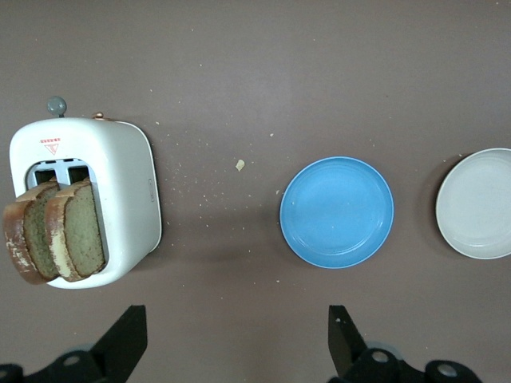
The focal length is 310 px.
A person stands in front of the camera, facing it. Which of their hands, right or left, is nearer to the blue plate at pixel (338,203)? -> Left
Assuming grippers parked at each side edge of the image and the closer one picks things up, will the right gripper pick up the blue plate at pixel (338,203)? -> Yes
